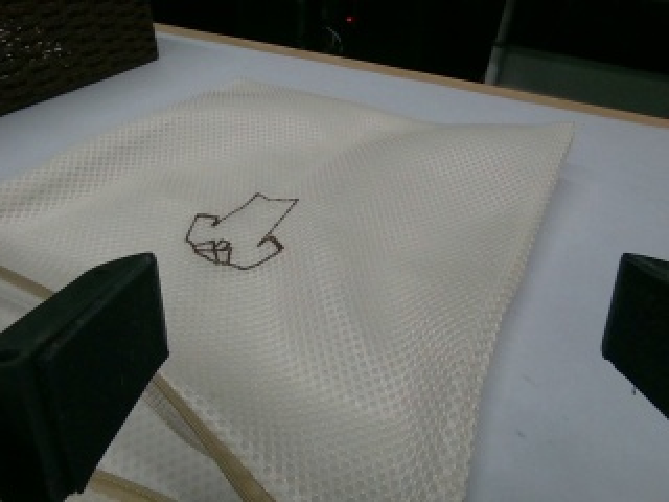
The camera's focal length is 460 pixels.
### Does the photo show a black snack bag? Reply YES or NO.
NO.

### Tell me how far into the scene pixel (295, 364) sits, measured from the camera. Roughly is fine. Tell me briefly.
19cm or so.

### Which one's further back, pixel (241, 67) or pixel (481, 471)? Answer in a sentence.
Pixel (241, 67), it's more distant.

